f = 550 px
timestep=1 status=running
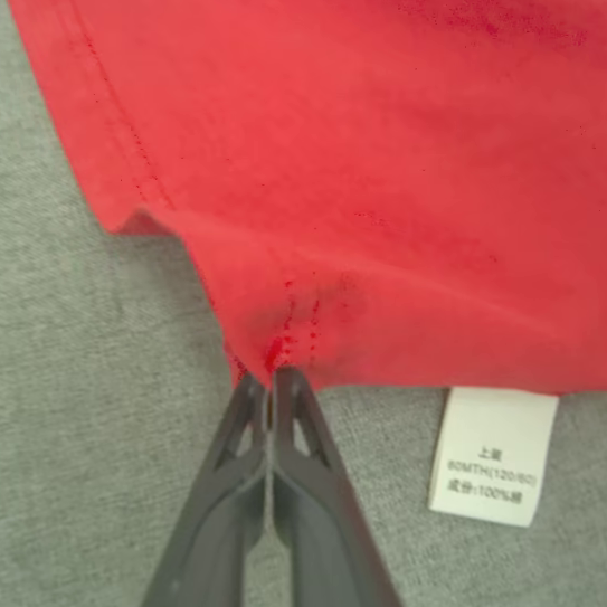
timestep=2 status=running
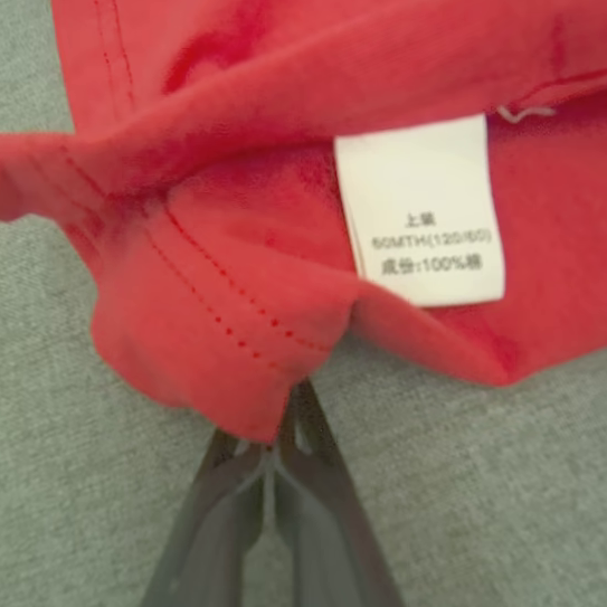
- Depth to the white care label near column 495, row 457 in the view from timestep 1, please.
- About 4.9 in from the camera.
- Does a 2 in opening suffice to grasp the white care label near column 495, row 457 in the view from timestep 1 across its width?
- Yes.
